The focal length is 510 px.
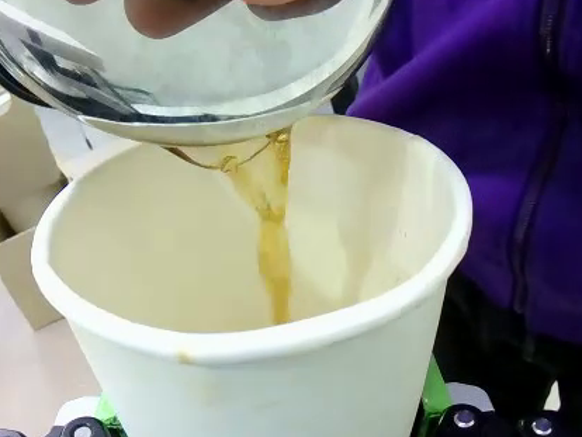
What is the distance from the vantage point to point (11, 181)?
435 millimetres

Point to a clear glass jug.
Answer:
(173,38)

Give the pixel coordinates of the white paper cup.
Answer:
(257, 403)

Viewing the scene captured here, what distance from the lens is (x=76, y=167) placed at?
2.431 feet

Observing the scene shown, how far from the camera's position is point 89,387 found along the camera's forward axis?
34.0 cm

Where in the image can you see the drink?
(274, 235)

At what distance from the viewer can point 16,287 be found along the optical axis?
387mm

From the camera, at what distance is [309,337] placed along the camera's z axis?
63 millimetres

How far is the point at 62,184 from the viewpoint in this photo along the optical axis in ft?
1.56

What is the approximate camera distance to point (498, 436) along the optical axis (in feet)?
0.31
